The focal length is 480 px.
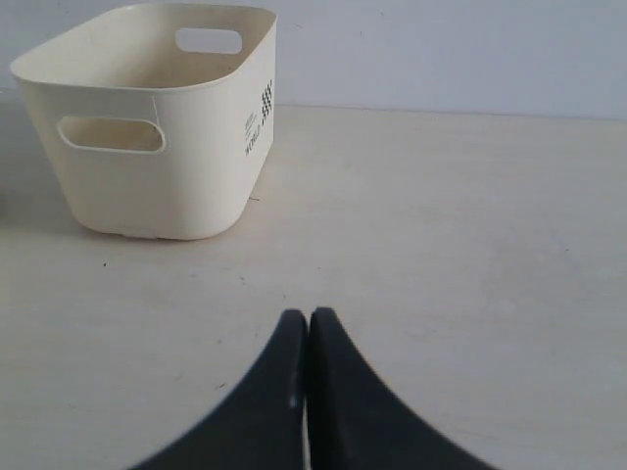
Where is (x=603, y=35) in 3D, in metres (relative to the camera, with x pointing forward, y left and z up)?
(0.562, -0.337, 0.205)

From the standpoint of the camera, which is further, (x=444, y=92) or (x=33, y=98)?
(x=444, y=92)

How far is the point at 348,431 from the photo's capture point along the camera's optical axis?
68 millimetres

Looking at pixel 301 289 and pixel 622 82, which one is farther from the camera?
pixel 622 82

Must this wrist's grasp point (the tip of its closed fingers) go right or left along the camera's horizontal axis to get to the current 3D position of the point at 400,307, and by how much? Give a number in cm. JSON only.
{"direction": "right", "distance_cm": 6.5}

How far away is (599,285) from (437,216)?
0.449ft

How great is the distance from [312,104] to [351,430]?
0.615 m

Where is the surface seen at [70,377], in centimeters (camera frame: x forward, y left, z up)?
(30.5, 15.1, -10.3)

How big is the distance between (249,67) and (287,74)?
10.62 inches

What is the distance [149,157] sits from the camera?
0.352 m

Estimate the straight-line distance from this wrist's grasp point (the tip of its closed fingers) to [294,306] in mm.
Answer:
234

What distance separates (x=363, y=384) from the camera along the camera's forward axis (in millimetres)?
82

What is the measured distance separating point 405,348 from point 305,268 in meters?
0.103

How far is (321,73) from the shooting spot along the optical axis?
63.0cm

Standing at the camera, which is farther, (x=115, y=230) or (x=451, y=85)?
(x=451, y=85)

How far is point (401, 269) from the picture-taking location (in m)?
0.386

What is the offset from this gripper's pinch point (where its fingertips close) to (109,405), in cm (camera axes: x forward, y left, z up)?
(16.7, 11.9, -8.2)

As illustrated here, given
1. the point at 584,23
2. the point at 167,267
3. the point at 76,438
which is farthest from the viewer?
the point at 584,23

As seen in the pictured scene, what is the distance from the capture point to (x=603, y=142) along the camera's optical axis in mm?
567

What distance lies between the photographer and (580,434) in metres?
0.272

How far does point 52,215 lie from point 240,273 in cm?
19.6

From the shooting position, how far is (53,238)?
1.371ft

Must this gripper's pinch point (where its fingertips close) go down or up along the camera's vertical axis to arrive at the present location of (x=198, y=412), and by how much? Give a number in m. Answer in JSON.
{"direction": "down", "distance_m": 0.084}

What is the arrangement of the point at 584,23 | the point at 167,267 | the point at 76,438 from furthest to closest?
1. the point at 584,23
2. the point at 167,267
3. the point at 76,438

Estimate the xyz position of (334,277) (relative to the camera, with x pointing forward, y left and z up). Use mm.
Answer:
(378, -18, -50)

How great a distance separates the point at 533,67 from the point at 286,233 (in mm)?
391

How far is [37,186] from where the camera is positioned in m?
0.484
